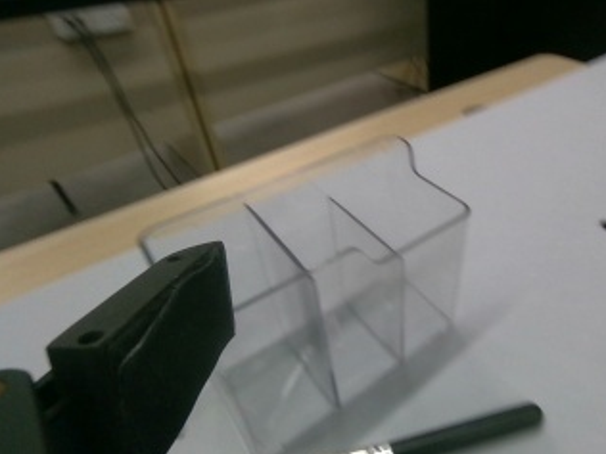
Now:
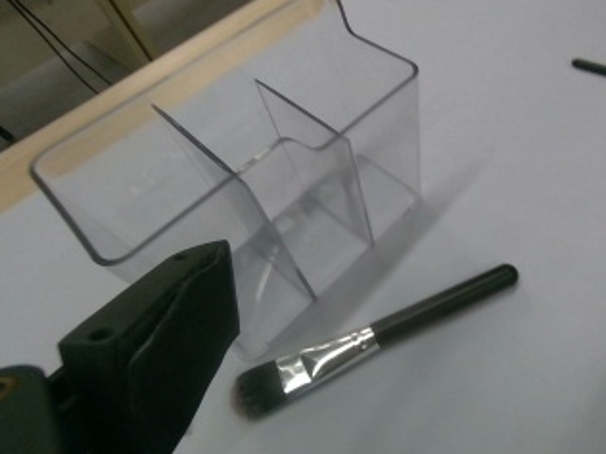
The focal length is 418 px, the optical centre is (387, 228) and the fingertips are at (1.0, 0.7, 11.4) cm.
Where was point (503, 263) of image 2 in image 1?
[528, 400]
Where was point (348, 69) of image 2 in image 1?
[407, 201]
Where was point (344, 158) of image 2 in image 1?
[396, 275]
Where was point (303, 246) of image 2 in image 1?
[336, 351]
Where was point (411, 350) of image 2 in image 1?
out of view
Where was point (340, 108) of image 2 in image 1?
[396, 231]
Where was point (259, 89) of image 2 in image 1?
[330, 204]
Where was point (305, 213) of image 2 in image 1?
[339, 321]
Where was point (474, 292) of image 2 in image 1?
[498, 427]
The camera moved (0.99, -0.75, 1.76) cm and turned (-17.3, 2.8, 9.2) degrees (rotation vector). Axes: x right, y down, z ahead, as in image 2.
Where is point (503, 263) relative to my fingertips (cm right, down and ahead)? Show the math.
Same point in image 1: (528, 400)
Lens distortion: small, but the parallax is too slight for a reliable depth
Estimated depth ≈ 20.1 cm
Right of the camera = (x - centre x) * depth / focal length = (503 - 387) * 20.1 / 418 = 5.6 cm
Down from the camera = (y - centre y) * depth / focal length = (263 - 228) * 20.1 / 418 = 1.7 cm
From the fingertips = (right, down, depth) - fingertips = (5.6, 1.7, 20.1) - (1.0, 0.7, 11.4) = (4.6, 1.0, 8.7) cm
Would the fingertips close on that exact spot? no
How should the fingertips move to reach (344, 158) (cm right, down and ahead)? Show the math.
Same point in image 1: (396, 275)
Lens distortion: small
Corrected for the turn = (396, 275) rotated by (17.3, -2.8, -9.2) degrees = (373, 148)
Parallax in x = 373 - 344 = 29 px
Pixels from centre = 373 - 387 = -14 px
Depth = (focal length * move right - pixels from centre * move ahead) / parallax = (418 * 0.99 - (-14) * 1.76) / 29 = (413.82 - (-24.64)) / 29 = 438.46 / 29 = 15.1 cm
Right of the camera = (x - centre x) * depth / focal length = (344 - 387) * 15.1 / 418 = -1.6 cm
Down from the camera = (y - centre y) * depth / focal length = (158 - 228) * 15.1 / 418 = -2.5 cm
From the fingertips = (right, down, depth) - fingertips = (-1.6, -2.5, 15.1) - (1.0, 0.7, 11.4) = (-2.6, -3.2, 3.7) cm
Would the fingertips close on that exact spot? no
